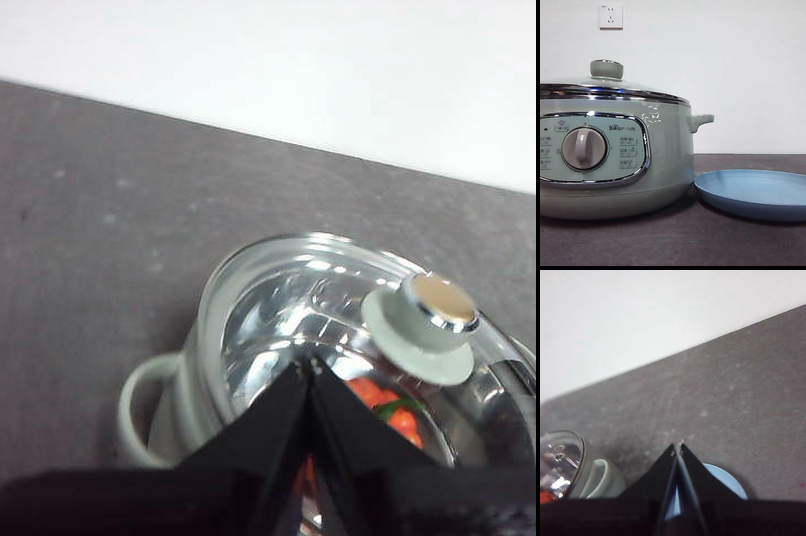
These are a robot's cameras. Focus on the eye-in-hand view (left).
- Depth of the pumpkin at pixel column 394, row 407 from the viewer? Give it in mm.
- 340 millimetres.
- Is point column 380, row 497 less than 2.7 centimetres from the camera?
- Nope.
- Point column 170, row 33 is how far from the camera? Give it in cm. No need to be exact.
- 69 centimetres.
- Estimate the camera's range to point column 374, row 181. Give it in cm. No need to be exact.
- 86 centimetres.
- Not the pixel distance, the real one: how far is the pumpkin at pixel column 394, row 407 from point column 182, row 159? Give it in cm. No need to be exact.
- 47 centimetres.
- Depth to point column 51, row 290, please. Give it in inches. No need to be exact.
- 18 inches.
